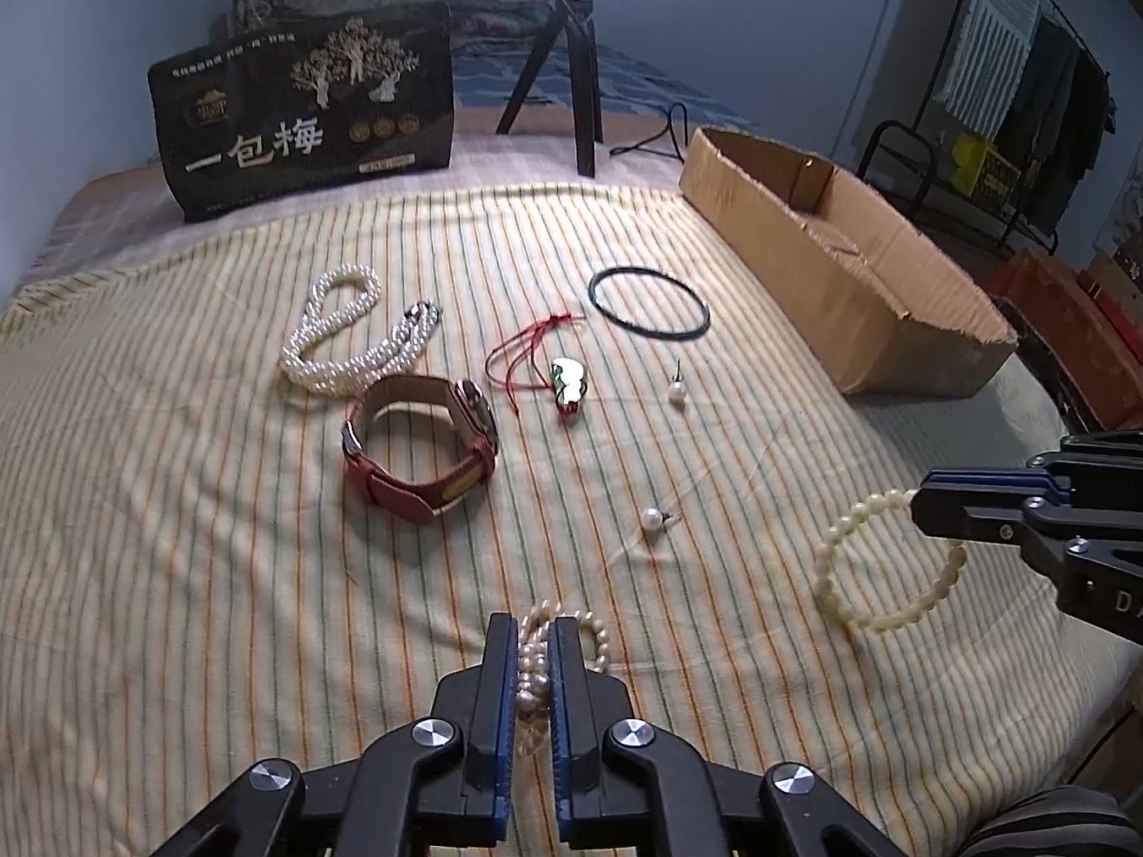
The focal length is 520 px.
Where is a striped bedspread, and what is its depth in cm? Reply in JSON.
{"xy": [144, 589], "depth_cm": 16.0}
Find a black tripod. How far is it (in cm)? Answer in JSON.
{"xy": [585, 139], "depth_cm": 37.8}
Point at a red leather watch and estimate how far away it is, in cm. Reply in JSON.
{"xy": [411, 501], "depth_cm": 18.1}
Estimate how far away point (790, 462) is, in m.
0.223
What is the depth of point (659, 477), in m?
0.210
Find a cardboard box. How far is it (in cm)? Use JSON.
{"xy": [890, 318], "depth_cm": 20.2}
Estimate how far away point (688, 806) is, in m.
0.061
